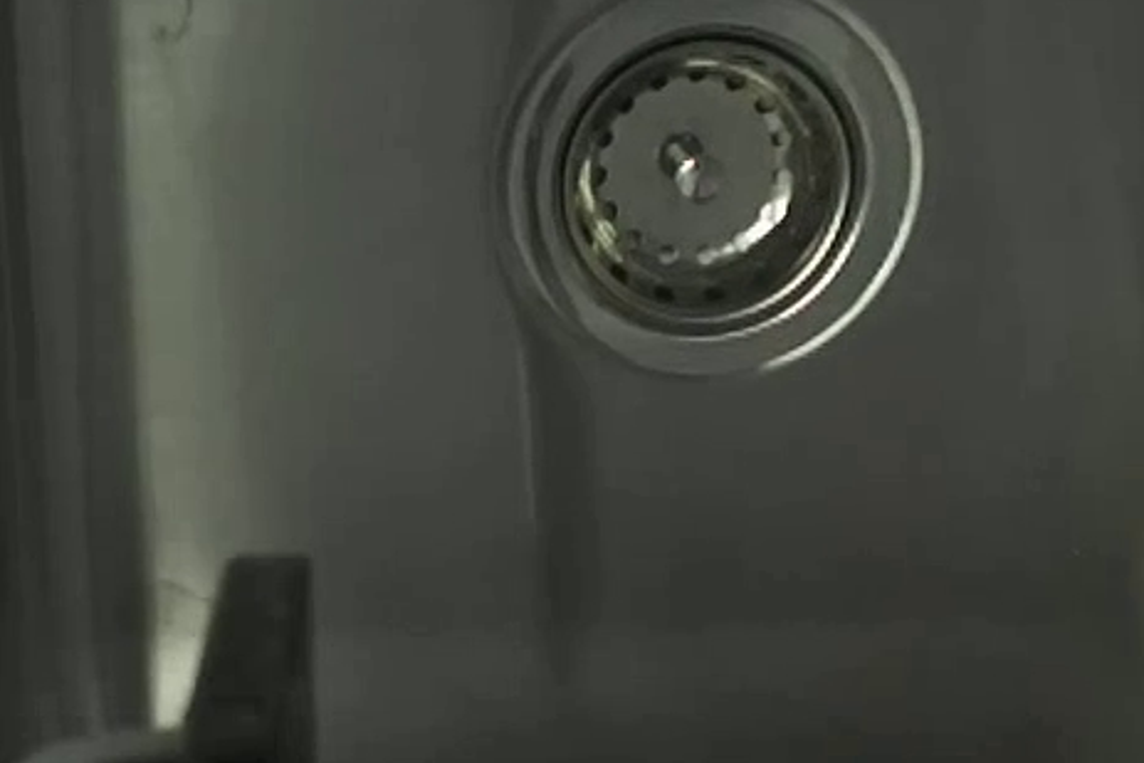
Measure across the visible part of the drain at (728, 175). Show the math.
Real size ≈ 11.7 cm
Endpoints: (507, 175), (917, 175)
Size in pixels = 917 - 507 = 410 px
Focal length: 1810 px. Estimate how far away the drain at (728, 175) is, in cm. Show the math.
Depth = focal length × real size / size in pixels = 1810 × 11.7 / 410 = 51.7 cm
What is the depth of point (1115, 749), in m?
0.544
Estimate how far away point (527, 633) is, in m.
0.546
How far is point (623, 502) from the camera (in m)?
0.540
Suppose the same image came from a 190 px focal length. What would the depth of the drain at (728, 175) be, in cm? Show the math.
Depth = focal length × real size / size in pixels = 190 × 11.7 / 410 = 5.4 cm
